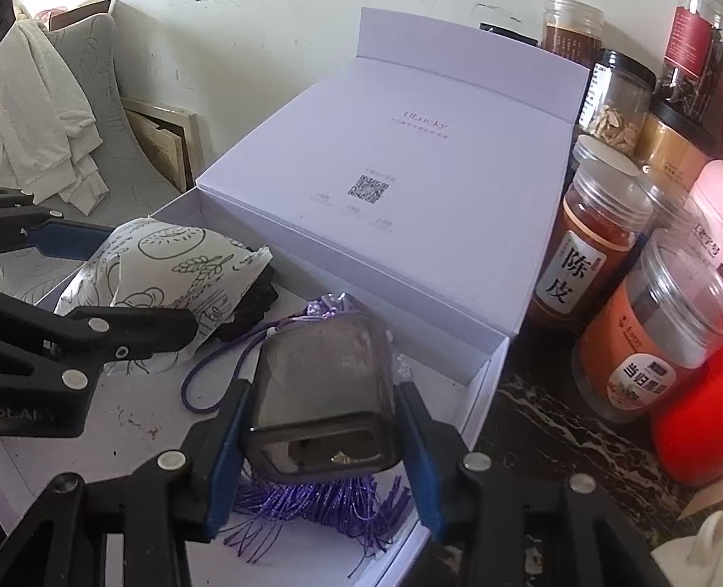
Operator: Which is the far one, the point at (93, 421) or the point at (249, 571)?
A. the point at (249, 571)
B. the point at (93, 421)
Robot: B
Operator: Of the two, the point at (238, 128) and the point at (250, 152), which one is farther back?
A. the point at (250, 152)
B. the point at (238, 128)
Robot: B
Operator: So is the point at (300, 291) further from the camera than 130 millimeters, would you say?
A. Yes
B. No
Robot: A
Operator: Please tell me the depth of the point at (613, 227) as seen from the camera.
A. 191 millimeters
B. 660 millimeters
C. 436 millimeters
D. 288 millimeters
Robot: A
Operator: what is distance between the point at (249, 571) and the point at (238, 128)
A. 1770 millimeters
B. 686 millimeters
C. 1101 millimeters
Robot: B
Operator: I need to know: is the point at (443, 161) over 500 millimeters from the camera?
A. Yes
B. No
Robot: B
